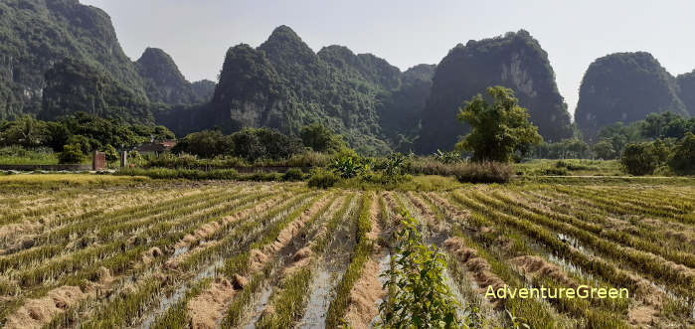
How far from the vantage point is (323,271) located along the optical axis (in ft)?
20.7

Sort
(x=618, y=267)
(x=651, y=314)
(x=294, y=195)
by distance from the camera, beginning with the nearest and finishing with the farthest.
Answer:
1. (x=651, y=314)
2. (x=618, y=267)
3. (x=294, y=195)

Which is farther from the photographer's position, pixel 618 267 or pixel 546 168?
pixel 546 168

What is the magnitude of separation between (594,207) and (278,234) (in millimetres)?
13816

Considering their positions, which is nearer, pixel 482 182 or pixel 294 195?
pixel 294 195

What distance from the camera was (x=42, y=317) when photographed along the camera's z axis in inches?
161

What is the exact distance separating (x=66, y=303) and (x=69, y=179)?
23853 millimetres

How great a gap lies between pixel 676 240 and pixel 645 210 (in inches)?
211

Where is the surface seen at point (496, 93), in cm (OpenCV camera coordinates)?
(1760, -833, 3725)

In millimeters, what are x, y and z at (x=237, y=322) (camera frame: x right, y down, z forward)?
(-1475, 2113, 4219)

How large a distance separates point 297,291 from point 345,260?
2.11m

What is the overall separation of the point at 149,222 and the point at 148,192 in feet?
32.8

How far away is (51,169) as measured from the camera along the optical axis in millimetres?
32938

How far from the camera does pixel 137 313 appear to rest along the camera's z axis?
14.4ft

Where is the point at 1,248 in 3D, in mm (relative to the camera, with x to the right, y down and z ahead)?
(-7997, 1953, 7297)

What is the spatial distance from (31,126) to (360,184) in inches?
2439

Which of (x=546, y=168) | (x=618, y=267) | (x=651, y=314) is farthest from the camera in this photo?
(x=546, y=168)

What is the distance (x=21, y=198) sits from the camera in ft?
47.1

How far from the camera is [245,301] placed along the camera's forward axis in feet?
15.7

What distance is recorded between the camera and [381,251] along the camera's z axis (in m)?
7.81

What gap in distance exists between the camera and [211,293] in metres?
4.89

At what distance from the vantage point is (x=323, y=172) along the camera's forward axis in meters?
31.7

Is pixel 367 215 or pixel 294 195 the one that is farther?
pixel 294 195
